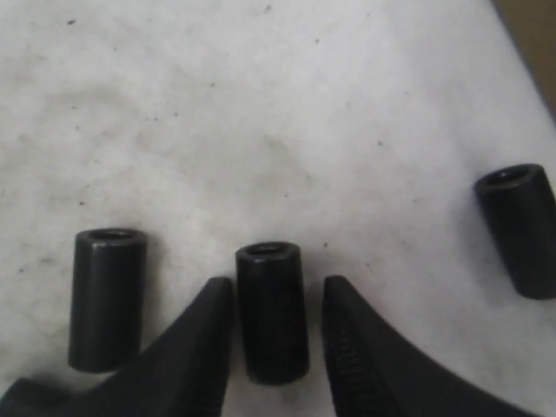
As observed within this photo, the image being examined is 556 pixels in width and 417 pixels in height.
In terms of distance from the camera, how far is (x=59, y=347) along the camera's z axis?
12.2cm

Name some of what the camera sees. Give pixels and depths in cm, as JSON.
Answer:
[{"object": "table", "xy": [261, 104], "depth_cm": 11.9}, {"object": "sleeve", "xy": [271, 330], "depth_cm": 10.5}]

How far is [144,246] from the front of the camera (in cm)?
11.3

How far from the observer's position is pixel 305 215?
0.404 ft

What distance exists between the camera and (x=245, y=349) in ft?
0.364

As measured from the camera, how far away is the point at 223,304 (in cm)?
10.1

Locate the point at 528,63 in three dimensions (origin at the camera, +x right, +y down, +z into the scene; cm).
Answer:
(6.9, -3.5, 12.0)

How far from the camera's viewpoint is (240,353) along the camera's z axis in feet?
0.413

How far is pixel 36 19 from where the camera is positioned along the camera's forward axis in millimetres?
114

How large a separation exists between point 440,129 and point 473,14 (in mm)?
33

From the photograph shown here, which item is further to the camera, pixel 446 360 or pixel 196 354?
pixel 446 360

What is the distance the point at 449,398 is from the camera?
0.210 feet

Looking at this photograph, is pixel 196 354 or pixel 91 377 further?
pixel 91 377

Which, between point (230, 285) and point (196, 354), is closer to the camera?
point (196, 354)

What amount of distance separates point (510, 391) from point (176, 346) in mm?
109

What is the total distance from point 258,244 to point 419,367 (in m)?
0.057

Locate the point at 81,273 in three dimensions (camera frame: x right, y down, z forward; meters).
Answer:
(-0.048, 0.021, 0.105)

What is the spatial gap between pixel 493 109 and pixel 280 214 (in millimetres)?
69
